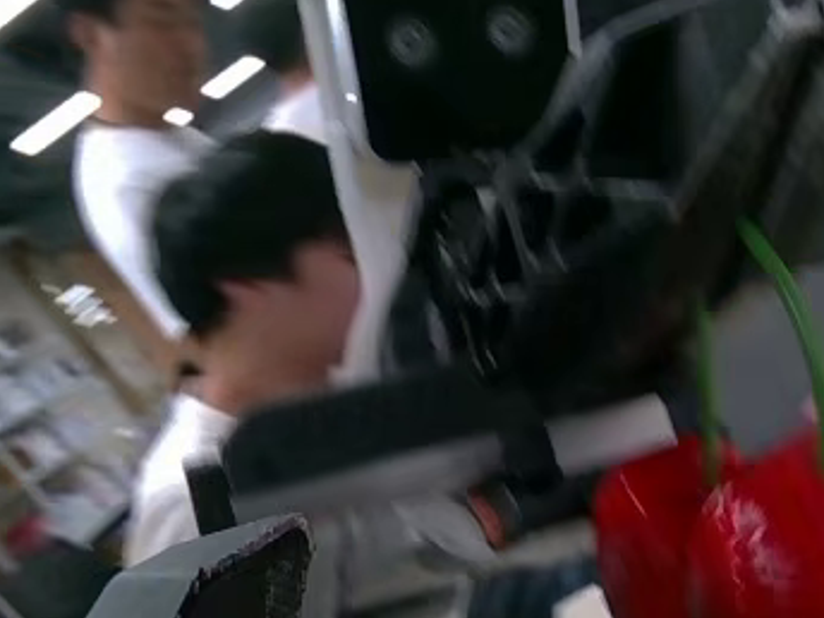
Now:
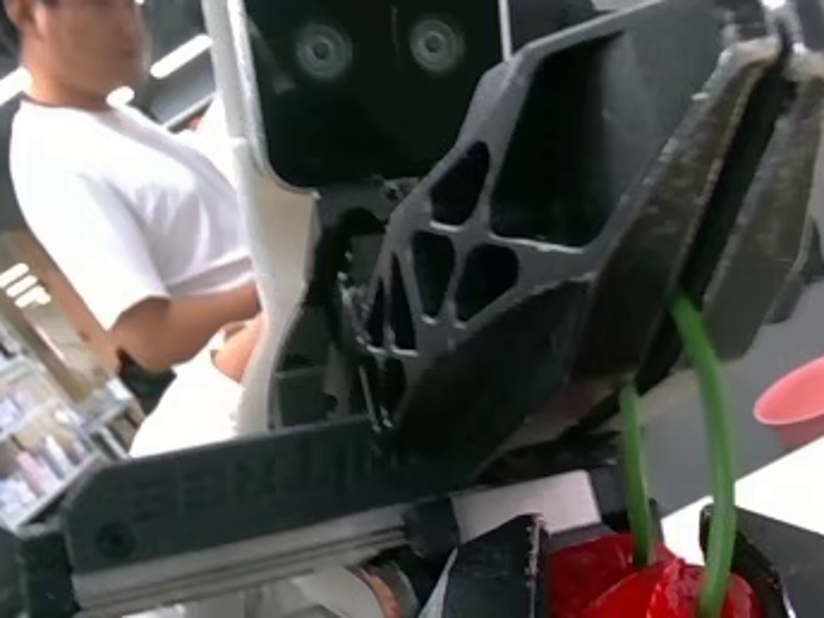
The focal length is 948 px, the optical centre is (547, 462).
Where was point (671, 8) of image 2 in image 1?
moved
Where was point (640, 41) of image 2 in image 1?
moved
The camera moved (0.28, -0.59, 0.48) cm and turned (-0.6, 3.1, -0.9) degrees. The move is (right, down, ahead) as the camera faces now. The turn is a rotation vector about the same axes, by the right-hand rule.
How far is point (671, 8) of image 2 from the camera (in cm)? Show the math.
In image 1: it moved, so can't triangulate
Estimated depth ≈ 6.7 cm
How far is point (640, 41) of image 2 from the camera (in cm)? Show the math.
In image 1: it moved, so can't triangulate
Estimated depth ≈ 6.9 cm
